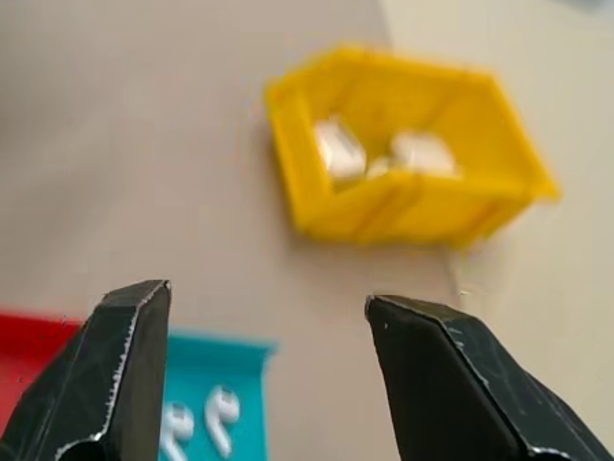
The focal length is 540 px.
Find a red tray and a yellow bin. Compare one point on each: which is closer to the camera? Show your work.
Red tray: pixel (14, 347), depth ≈ 25.0 cm
Yellow bin: pixel (383, 95), depth ≈ 38.3 cm
Compare the depths: 25.0 < 38.3
Closer to the camera: red tray
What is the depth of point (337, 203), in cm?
31.4
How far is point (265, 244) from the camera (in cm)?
35.4
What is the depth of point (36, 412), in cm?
6.2
